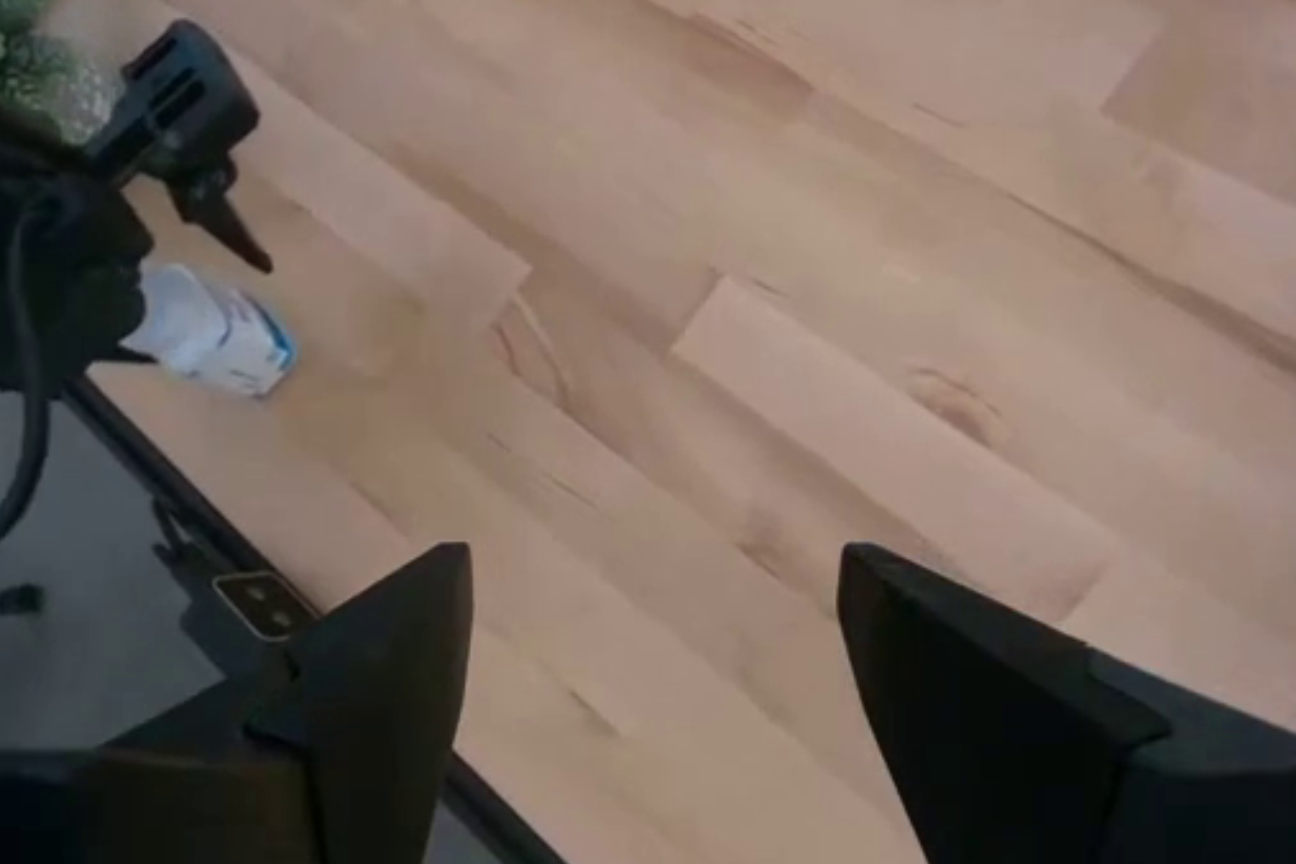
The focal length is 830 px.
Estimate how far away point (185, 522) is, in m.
0.431
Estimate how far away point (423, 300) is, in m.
0.413
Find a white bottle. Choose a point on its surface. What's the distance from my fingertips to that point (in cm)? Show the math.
Where the fingertips would meet: pixel (667, 572), depth ≈ 10.9 cm
White bottle: pixel (210, 333), depth ≈ 37.3 cm
Forward = object depth − fingertip depth = 37.3 − 10.9 = 26.4 cm
Right of the fingertips ≈ -18.0 cm
Down from the fingertips ≈ -6.2 cm
Straight-line distance = √(forward² + right² + down²) = √(26.4² + (-18.0)² + (-6.2)²) = 32.5 cm
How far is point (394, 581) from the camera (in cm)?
9.1
